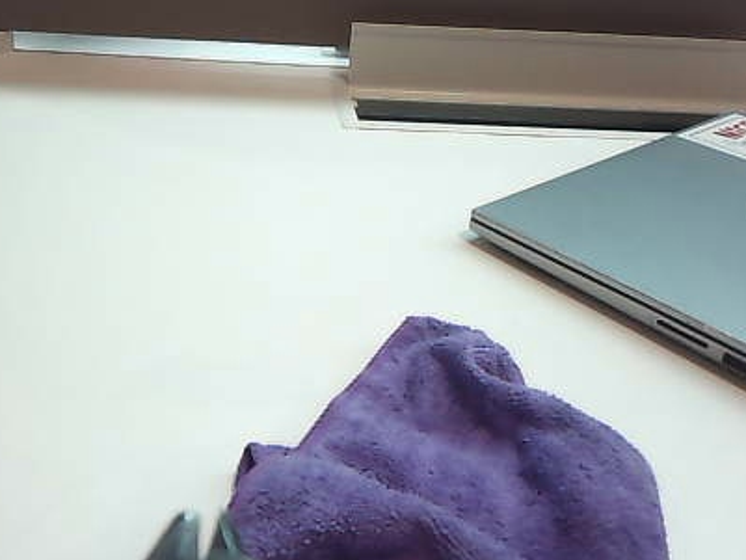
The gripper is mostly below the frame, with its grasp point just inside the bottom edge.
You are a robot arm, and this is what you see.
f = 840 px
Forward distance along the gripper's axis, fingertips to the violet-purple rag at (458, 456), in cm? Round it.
Close to 17 cm.

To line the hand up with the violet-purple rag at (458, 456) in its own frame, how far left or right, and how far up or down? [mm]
Shift 74 mm to the right and 162 mm down.

